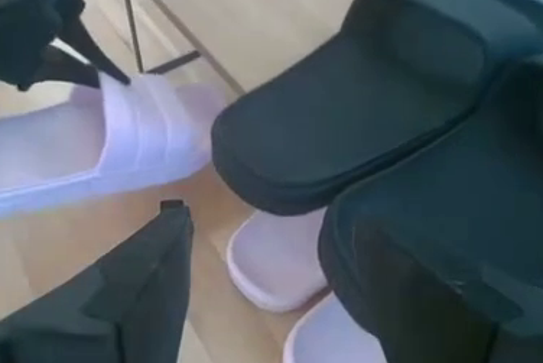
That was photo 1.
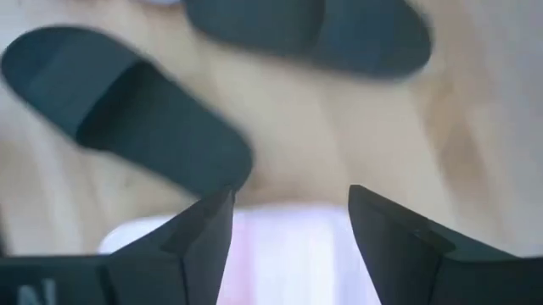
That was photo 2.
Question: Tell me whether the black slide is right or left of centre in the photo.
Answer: left

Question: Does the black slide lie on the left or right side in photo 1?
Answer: right

